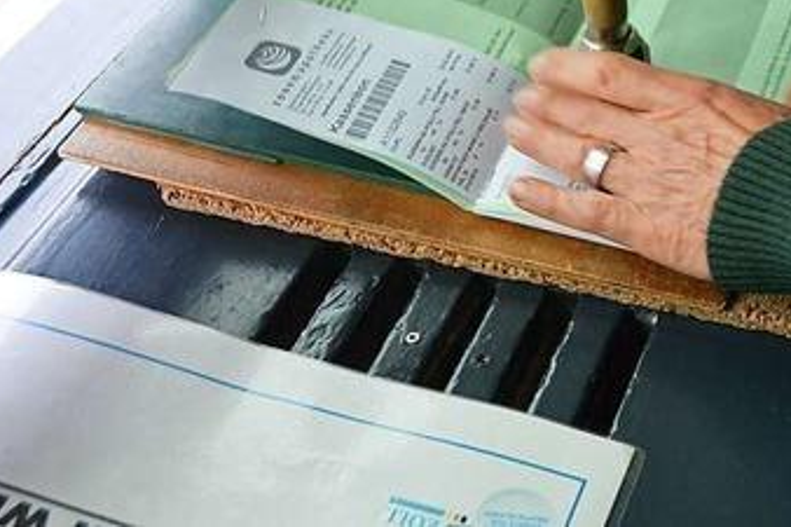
1. Camera distance of the green customs form at pixel (x=501, y=10)?
Options: 93.6 cm | 200.4 cm
93.6 cm
2. Estimate depth: the white paper form at pixel (x=370, y=94).
Options: 137.9 cm | 87.6 cm
87.6 cm
3. From where this photo was taken, how far away is the surface at (x=312, y=111)?
Options: 86.5 cm | 55.0 cm
86.5 cm
4. How much depth separates the surface at (x=649, y=357) from the surface at (x=69, y=43)?
Options: 14.6 cm | 26.7 cm
14.6 cm
